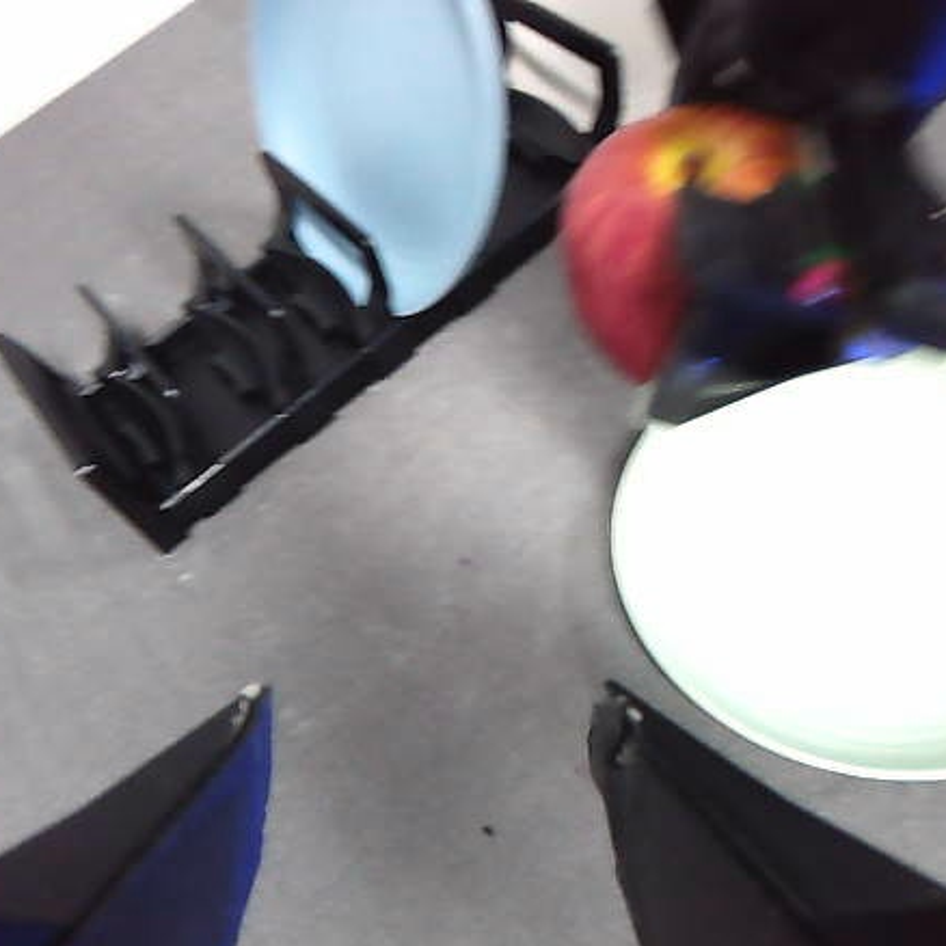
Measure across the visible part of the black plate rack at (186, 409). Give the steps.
True span: about 12.5 cm
Opposite edges: (273, 156), (408, 356)
Span in the image = sqrt((408 - 273)^2 + (356 - 156)^2) = 241 px
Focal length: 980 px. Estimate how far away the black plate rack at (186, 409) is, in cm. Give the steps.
Depth = focal length * true span / span in the image = 980 * 12.5 / 241 = 50.8 cm
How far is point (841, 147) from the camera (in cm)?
22.5
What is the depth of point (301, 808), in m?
0.421
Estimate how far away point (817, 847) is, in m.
0.087
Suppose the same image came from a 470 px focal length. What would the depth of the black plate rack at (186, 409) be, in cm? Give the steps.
Depth = focal length * true span / span in the image = 470 * 12.5 / 241 = 24.4 cm
